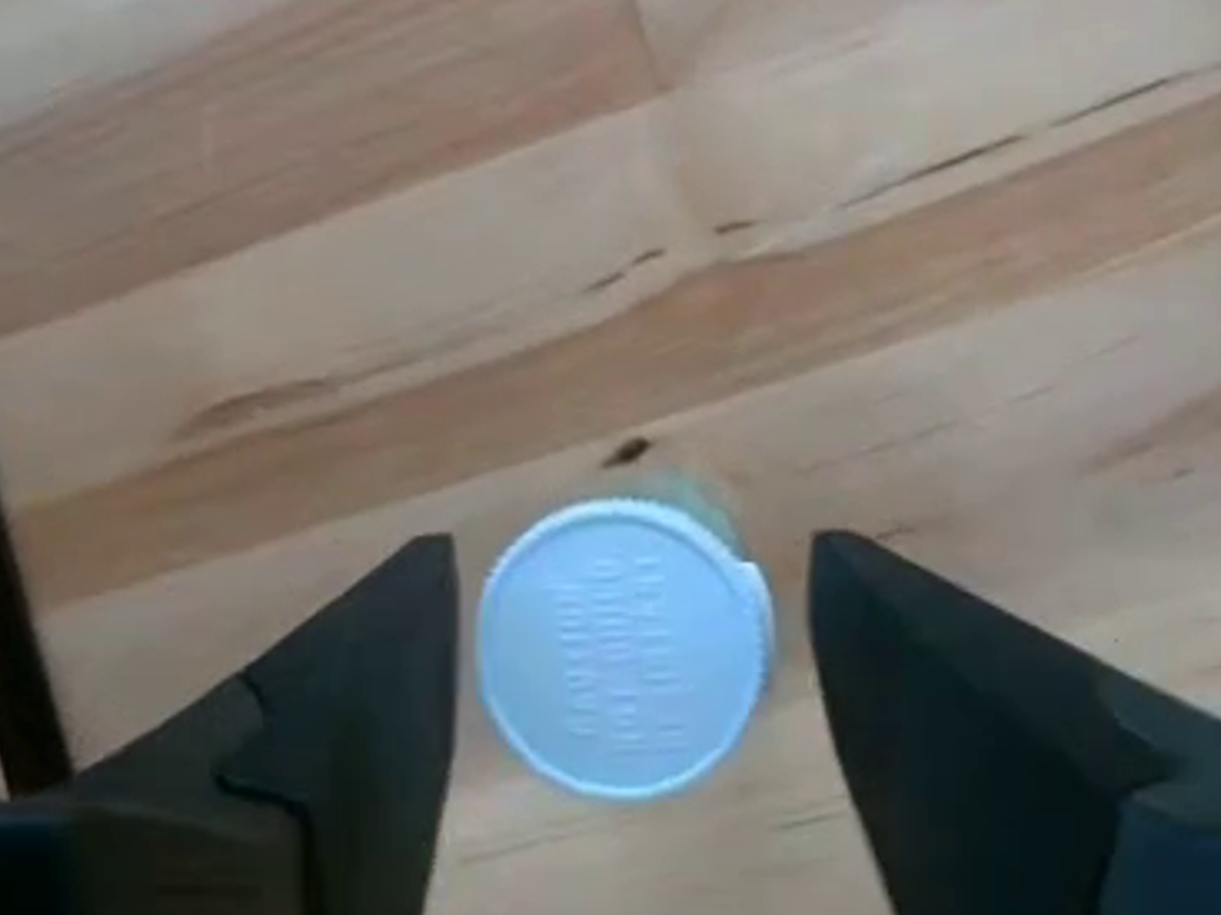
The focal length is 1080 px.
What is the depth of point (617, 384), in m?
0.16
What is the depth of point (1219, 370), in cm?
14.8
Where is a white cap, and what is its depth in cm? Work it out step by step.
Position in the image: (630, 607)
Edge pixels: (623, 500), (623, 800)
Apparent size = 800 - 500 = 300 px
Actual size: about 2.7 cm
Distance from the camera = focal length * actual size / apparent size = 1080 * 2.7 / 300 = 9.7 cm
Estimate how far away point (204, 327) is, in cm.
17.3
